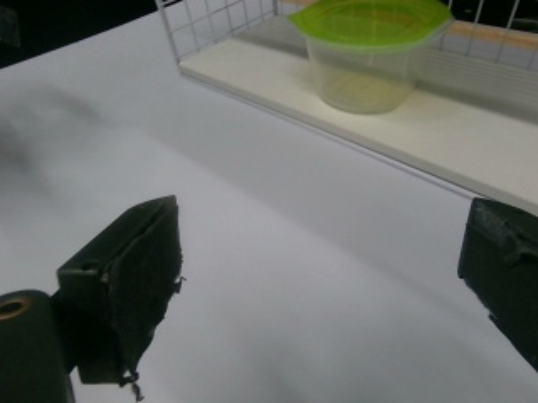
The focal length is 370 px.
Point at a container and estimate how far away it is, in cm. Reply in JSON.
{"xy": [369, 36], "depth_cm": 24.1}
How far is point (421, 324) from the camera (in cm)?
17.7
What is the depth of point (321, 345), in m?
0.175
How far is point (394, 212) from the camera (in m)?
0.229
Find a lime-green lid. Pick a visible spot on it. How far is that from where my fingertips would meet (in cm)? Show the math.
Where the fingertips would meet: pixel (312, 222), depth ≈ 11.2 cm
Lime-green lid: pixel (350, 22), depth ≈ 26.6 cm
Ahead = object depth − fingertip depth = 26.6 − 11.2 = 15.4 cm
Right of the fingertips ≈ 4.0 cm
Down from the fingertips ≈ -13.7 cm
Total distance = √(ahead² + right² + down²) = √(15.4² + 4.0² + (-13.7)²) = 21.0 cm
